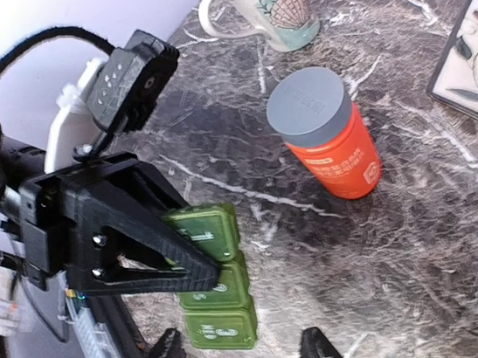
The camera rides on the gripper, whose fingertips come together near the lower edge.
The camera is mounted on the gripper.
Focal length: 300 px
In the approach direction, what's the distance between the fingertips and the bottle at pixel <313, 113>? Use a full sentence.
In the gripper's forward direction, the gap from the tips to the bottle at pixel <313, 113> measures 0.103 metres.
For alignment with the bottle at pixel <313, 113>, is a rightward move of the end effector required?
yes
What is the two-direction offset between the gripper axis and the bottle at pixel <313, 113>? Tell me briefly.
It's 0.039 metres to the right and 0.057 metres up.
